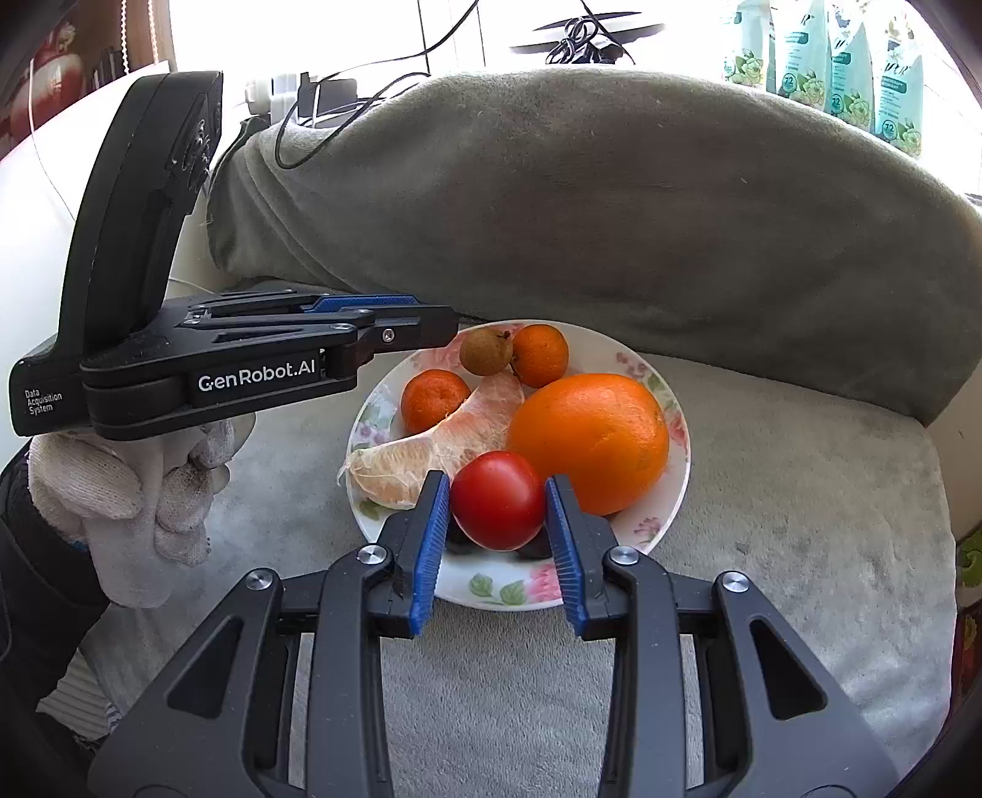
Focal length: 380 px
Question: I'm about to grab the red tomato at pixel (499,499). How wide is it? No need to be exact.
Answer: about 0.03 meters

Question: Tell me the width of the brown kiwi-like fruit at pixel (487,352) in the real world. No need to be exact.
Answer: about 0.03 meters

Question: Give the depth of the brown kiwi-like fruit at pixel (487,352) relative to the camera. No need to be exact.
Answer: about 0.21 meters

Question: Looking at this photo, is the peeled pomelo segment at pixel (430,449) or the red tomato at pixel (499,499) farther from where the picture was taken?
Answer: the peeled pomelo segment

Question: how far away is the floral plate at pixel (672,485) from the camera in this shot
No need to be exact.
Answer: about 0.16 meters

